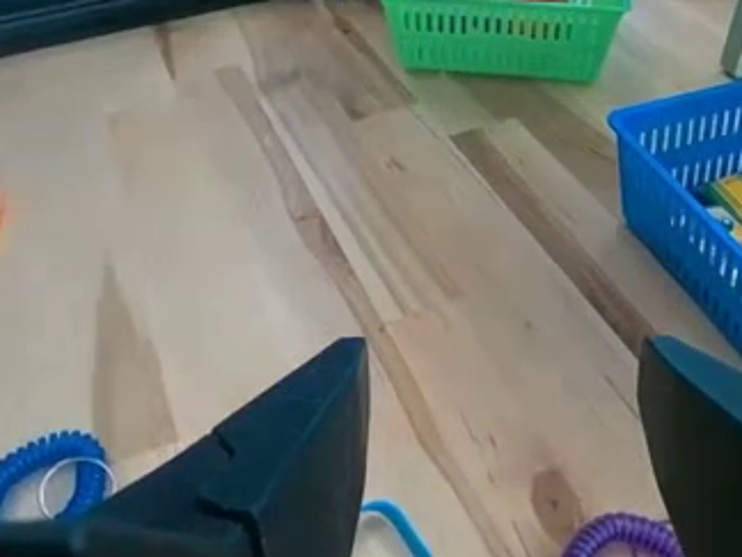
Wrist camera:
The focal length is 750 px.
Which direction, left or right, would the blue coil at (58, 445) travel in this view if relocated farther from the gripper on the same side? Answer: left
With the least rotation, the arm should get the green plastic basket at (491, 33) off the edge of the image. Should the camera yaw left or right? Answer: left
If the green plastic basket at (491, 33) must end up exactly halfway across the photo, which way does it travel, left or right? Answer: left
After a horizontal flip of the picture, which one should I tell a viewer is the leftmost, the blue coil at (58, 445) or the purple coil at (628, 530)? Answer: the purple coil
Swiping the purple coil at (628, 530) away from the gripper: right or left, from the camera's view? Answer: right
